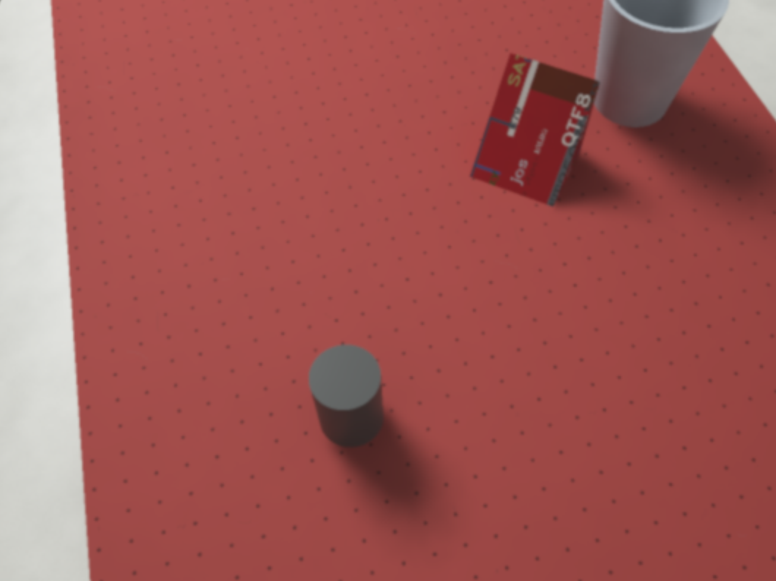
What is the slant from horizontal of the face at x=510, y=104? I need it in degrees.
49 degrees

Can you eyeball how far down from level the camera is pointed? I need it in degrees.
58 degrees

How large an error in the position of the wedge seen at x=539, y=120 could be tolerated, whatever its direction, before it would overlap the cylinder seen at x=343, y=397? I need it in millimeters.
149 mm

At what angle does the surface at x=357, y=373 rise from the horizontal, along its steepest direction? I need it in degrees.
0 degrees

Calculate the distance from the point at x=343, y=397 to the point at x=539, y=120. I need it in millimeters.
202 mm

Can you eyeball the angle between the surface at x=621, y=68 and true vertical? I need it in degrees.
7 degrees

